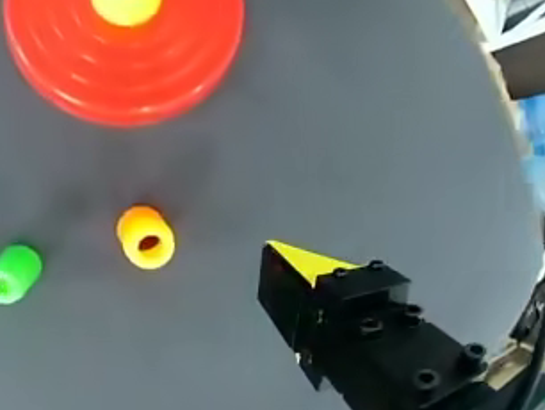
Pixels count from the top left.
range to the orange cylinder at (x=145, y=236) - 205 millimetres
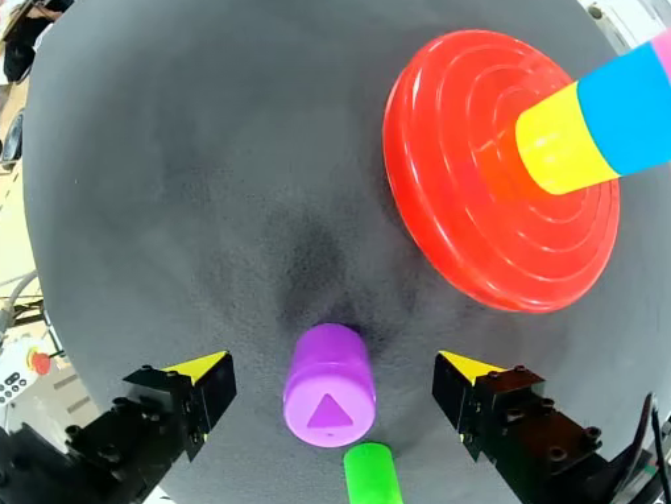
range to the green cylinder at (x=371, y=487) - 95 millimetres
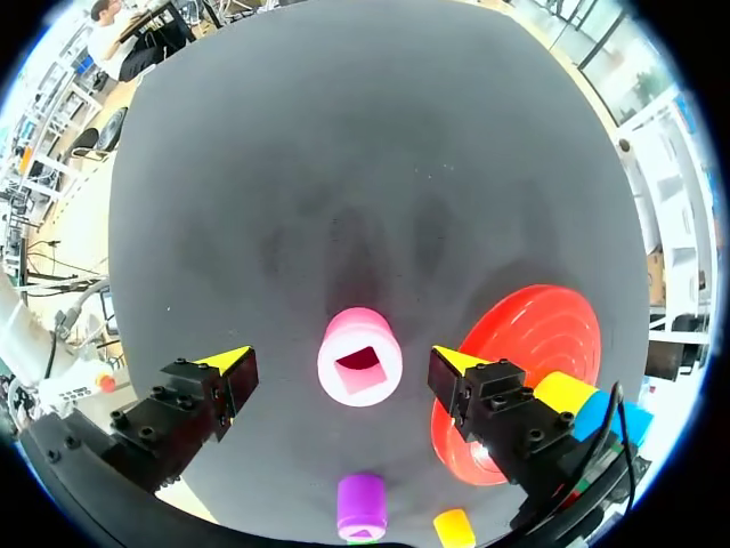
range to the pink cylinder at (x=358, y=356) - 89 millimetres
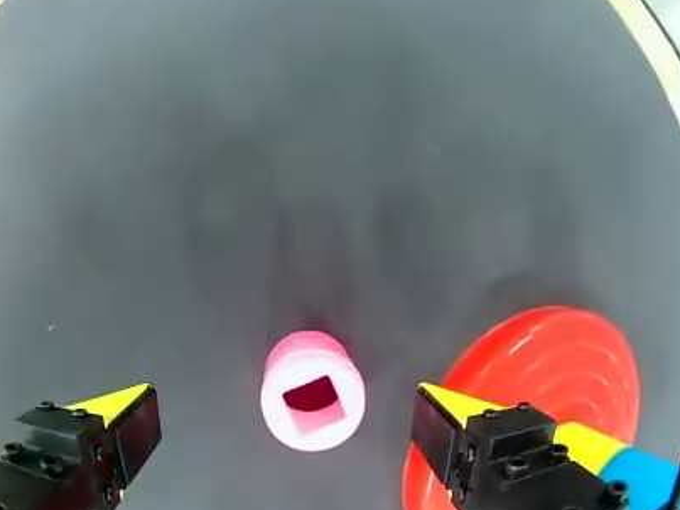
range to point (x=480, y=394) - 144 millimetres
